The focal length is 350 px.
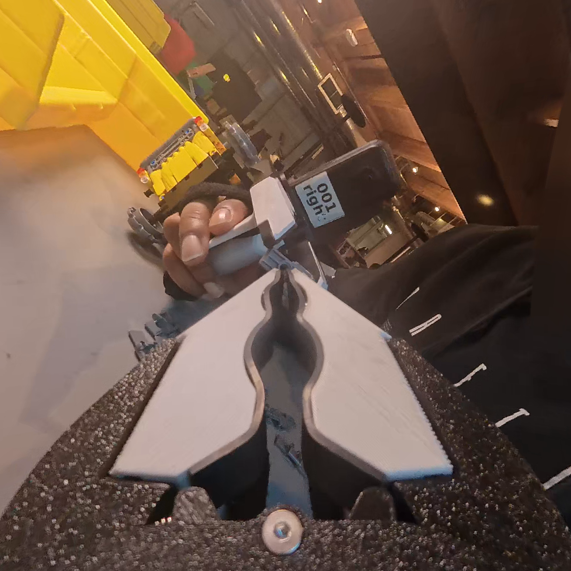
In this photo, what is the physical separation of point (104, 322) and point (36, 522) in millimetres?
177

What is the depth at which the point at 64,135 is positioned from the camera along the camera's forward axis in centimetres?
36.5

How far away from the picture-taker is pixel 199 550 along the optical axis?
4.7cm

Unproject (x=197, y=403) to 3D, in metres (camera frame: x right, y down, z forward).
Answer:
(-0.019, 0.026, 0.076)

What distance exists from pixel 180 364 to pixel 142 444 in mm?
23

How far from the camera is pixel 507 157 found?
157.14 inches

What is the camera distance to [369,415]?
0.239 feet

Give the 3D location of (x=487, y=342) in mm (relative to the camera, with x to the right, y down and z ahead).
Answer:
(188, 55, 321)

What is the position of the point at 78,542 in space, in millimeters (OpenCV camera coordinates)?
(-32, 40, 52)

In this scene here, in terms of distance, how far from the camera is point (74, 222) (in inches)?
10.53

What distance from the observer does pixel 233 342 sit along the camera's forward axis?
3.71 inches

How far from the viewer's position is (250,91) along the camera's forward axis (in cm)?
498.1

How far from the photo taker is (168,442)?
0.07 metres

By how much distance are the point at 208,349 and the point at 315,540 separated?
5.4 cm

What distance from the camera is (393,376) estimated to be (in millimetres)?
83
